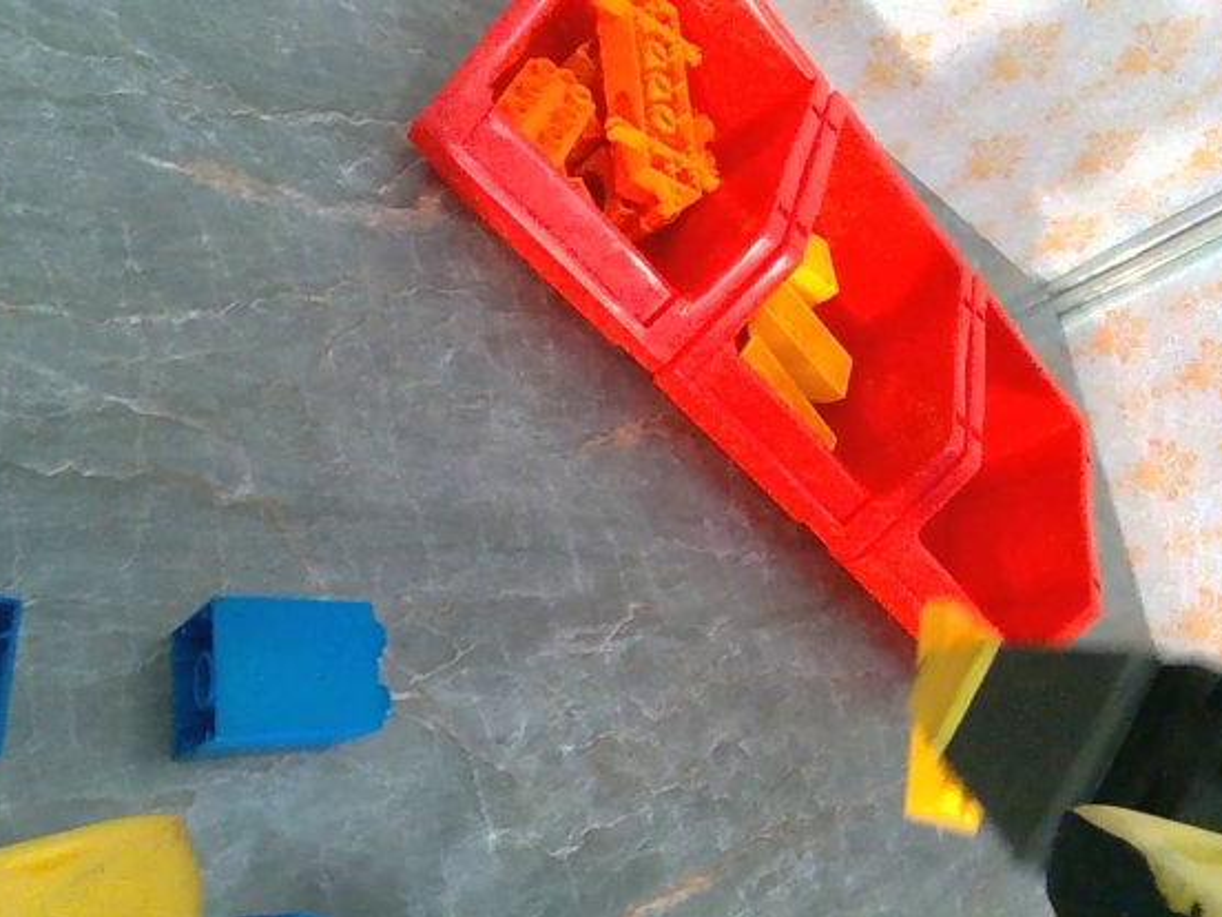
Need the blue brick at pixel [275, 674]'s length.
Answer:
Estimated 4.8 cm.
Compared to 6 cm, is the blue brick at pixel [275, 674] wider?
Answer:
No.
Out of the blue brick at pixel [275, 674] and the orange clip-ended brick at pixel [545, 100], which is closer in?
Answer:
The blue brick is nearer.
